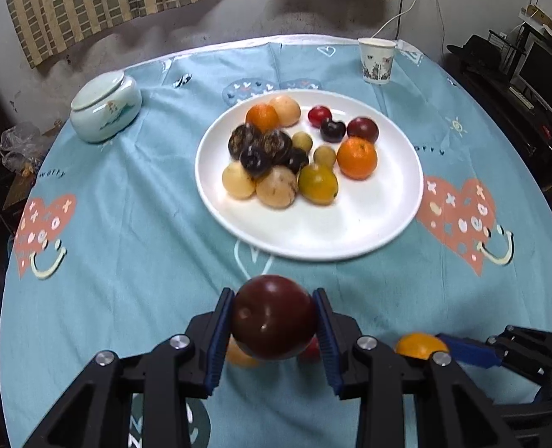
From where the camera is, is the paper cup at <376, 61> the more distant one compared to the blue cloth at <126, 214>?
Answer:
yes
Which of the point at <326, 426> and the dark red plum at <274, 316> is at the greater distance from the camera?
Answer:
the point at <326, 426>
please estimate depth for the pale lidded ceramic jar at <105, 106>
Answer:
29.7 cm
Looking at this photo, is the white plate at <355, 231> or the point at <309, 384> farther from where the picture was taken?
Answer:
the white plate at <355, 231>
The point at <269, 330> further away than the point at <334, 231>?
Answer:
no
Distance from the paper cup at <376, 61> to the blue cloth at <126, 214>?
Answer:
45.7 cm
